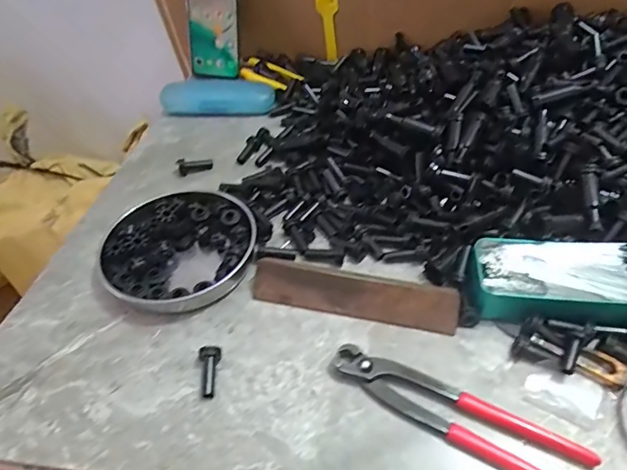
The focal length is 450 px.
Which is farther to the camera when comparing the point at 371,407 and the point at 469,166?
the point at 469,166

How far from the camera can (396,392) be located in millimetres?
351

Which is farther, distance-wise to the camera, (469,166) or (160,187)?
(160,187)

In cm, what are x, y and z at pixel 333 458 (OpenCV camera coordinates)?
(1.5, 15.9, 32.5)

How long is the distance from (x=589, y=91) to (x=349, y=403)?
400 millimetres

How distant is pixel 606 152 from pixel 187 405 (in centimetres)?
44.8

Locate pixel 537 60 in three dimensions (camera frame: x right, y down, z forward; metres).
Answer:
(0.263, -0.205, 0.506)

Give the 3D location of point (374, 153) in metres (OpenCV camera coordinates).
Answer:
(0.073, -0.097, 0.533)

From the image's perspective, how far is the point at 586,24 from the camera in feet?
1.776

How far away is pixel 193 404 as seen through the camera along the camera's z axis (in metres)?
0.364

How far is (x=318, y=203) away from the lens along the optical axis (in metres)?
0.496

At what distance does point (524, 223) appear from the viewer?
0.417 meters

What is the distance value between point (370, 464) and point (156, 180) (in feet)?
1.344

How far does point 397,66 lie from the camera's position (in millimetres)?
603

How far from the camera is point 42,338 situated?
0.420 metres

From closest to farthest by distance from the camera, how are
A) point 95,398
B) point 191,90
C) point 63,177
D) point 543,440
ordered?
point 543,440 → point 95,398 → point 191,90 → point 63,177

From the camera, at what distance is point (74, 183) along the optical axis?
910mm

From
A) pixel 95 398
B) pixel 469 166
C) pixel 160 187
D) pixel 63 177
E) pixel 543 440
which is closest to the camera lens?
pixel 543 440

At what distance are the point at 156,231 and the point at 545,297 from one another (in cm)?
36.7

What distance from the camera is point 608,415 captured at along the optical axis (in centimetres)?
32.8

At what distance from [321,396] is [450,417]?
0.100 meters

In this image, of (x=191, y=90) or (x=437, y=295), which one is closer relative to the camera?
(x=437, y=295)

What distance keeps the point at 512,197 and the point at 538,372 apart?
168 mm
